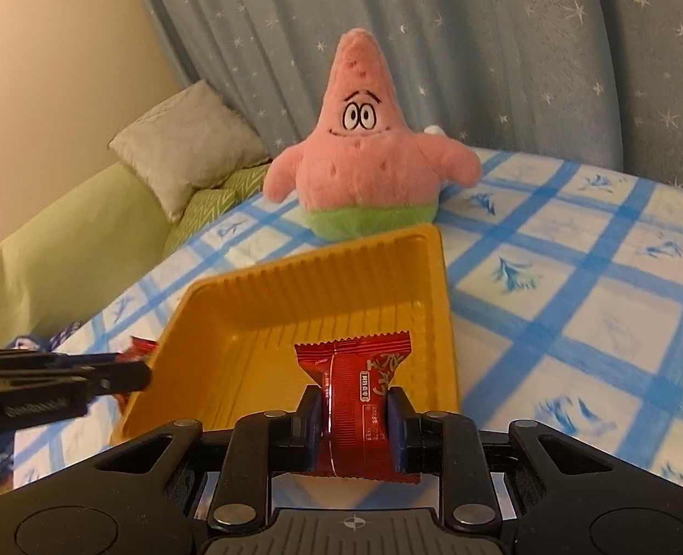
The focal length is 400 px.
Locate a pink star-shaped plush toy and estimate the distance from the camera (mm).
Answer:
(366, 162), 405 mm

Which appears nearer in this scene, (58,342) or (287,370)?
(287,370)

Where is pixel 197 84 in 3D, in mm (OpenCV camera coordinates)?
(-549, -742, 1369)

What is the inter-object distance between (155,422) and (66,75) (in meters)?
1.565

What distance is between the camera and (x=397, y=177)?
1.349 ft

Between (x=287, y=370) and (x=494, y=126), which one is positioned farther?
(x=494, y=126)

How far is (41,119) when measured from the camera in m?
1.174

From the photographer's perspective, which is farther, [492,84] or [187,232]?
[187,232]

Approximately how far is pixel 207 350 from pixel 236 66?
3.509 feet

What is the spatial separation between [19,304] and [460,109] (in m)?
1.467

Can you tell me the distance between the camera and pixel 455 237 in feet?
1.480

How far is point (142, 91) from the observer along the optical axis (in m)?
1.395

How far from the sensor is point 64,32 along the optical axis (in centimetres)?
111.8

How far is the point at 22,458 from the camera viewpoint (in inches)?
15.35

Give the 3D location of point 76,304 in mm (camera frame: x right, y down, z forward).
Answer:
(-937, 82, 1223)

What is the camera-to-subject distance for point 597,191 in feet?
1.420

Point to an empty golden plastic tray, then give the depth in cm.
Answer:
(312, 287), 39.9 cm

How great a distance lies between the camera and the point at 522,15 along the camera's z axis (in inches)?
16.94

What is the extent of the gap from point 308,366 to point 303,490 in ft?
0.556
